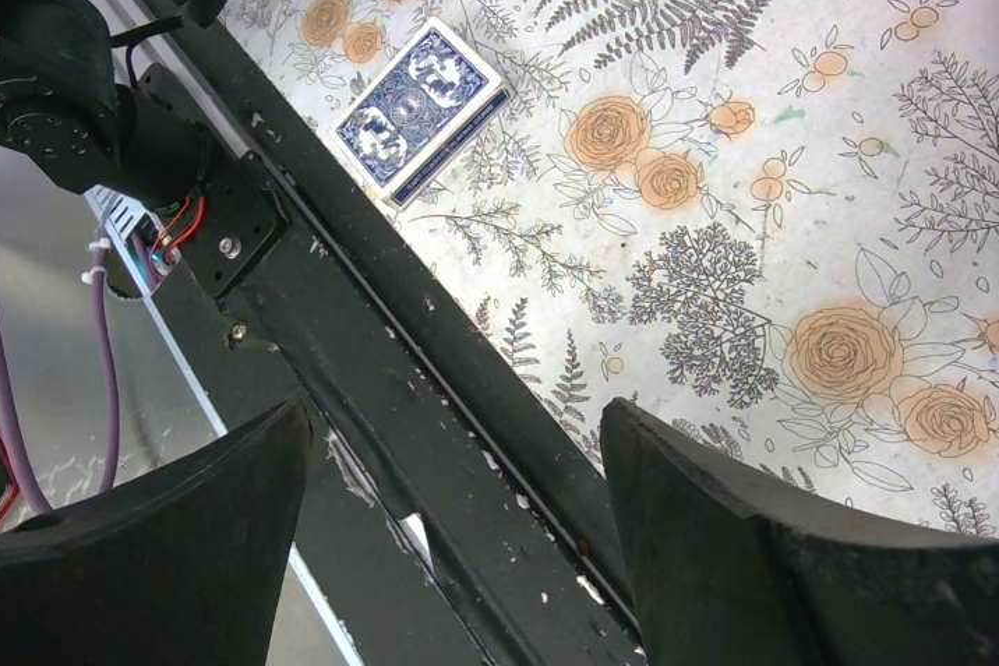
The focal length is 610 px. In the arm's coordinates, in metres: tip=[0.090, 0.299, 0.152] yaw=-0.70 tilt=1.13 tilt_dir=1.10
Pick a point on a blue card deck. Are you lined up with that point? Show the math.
Blue card deck: pixel (420, 113)
Going straight down, the gripper lands at: (594, 435)
Error right in the image ~ -0.080 m
Error up in the image ~ 0.173 m
Image right, in the arm's axes = (cos(yaw), sin(yaw)) = (cos(-0.70), sin(-0.70)) = (0.765, -0.644)
Image up, in the arm's axes = (-sin(yaw), cos(yaw)) = (0.644, 0.765)
Move = error right * image right + error up * image up = -0.080 * (0.765, -0.644) + 0.173 * (0.644, 0.765) = (0.050, 0.184) m
Goal = tip + move = (0.090, 0.299) + (0.050, 0.184) = (0.140, 0.483) m
Length of the move = sqrt(0.050**2 + 0.184**2) = 0.191 m
Lined up (within 0.02 m)? 0.191 >= 0.02, so no
